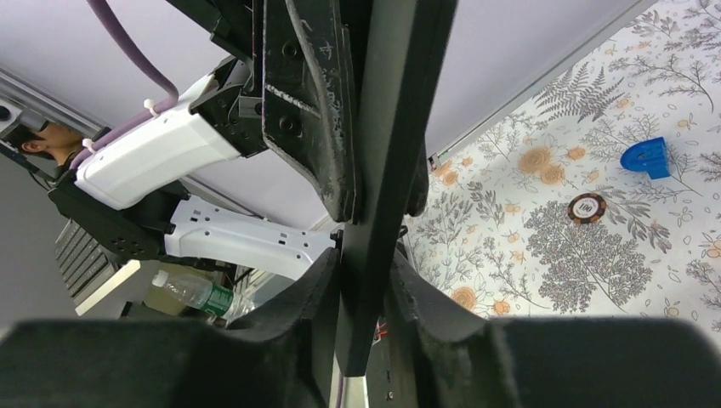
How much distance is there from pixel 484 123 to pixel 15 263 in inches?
48.78

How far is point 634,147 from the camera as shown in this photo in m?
0.41

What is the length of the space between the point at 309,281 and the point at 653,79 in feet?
1.75

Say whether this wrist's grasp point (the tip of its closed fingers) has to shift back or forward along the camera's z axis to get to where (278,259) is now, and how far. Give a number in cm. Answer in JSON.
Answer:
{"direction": "forward", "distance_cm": 29.4}

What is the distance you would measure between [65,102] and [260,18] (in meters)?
0.66

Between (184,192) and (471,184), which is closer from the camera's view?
(184,192)

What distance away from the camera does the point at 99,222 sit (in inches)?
14.67

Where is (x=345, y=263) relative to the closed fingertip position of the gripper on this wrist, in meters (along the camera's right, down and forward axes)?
(-0.005, 0.000, -0.024)

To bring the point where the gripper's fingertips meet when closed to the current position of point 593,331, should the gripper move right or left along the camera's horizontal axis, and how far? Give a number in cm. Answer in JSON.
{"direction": "right", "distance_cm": 2.2}

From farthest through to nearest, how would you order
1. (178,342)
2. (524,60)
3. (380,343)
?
(524,60) → (380,343) → (178,342)

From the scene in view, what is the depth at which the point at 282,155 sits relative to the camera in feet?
0.47

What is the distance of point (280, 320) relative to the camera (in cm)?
7.4

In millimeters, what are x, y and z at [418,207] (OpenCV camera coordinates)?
(17, 0, 113)

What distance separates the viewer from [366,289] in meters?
0.11

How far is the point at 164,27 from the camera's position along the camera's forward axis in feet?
1.82

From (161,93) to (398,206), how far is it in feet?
2.16

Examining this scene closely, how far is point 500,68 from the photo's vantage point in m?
0.65

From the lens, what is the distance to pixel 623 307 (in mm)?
347

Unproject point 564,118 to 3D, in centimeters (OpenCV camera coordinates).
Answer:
(28.0, -12.5, 50.9)

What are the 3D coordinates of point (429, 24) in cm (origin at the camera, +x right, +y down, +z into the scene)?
(1.3, -3.6, 7.2)

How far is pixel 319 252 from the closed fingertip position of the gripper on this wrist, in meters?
0.32

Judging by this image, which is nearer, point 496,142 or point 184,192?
point 184,192

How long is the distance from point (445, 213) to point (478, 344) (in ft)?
1.84

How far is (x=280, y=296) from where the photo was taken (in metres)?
0.09

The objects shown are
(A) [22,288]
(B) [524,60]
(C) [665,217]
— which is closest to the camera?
(C) [665,217]

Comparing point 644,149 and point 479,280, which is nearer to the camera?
point 644,149

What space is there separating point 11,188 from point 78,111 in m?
0.59
